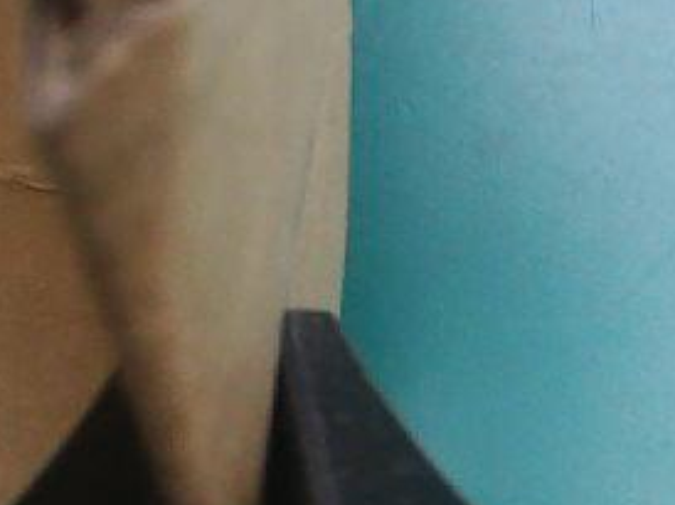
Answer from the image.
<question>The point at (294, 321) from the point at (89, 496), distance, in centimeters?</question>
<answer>roughly 3.4 cm</answer>
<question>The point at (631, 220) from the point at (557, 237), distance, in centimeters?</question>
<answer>roughly 1.6 cm</answer>
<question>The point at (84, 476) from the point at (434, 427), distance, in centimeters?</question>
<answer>roughly 20.6 cm</answer>
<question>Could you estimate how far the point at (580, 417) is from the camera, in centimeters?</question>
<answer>Somewhere near 28.5 cm.</answer>
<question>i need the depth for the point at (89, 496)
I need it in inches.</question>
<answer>The camera is 3.4 in from the point at (89, 496).</answer>
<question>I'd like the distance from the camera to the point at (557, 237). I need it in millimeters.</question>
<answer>It's roughly 281 mm from the lens.</answer>
